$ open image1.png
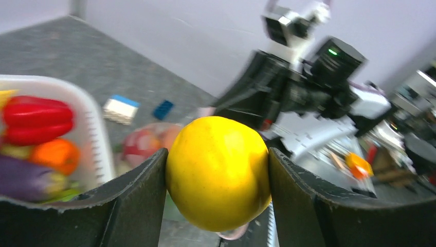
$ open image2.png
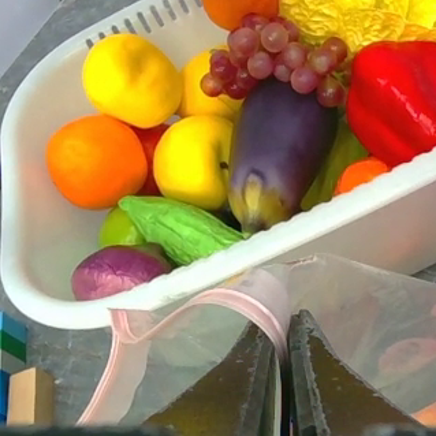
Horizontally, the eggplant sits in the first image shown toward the left.
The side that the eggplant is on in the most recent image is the right.
